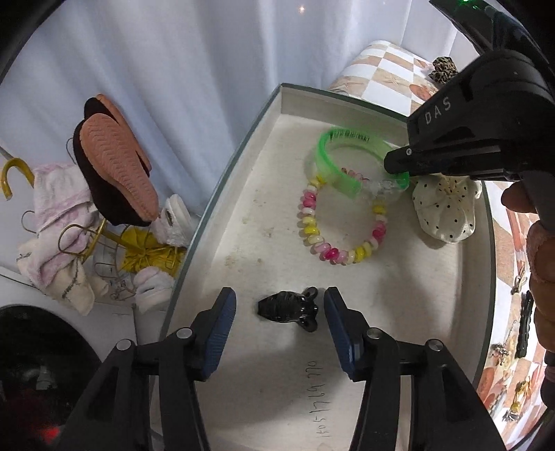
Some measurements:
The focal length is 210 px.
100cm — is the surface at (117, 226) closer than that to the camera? yes
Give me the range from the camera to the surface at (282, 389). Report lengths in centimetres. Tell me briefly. The distance from the camera to the surface at (282, 389) is 10.9cm.
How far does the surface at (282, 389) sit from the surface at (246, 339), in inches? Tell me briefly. The actual distance between the surface at (246, 339) and the surface at (282, 389) is close to 1.6in.
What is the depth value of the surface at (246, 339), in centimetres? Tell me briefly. From the lens, the surface at (246, 339) is about 12.2cm away.
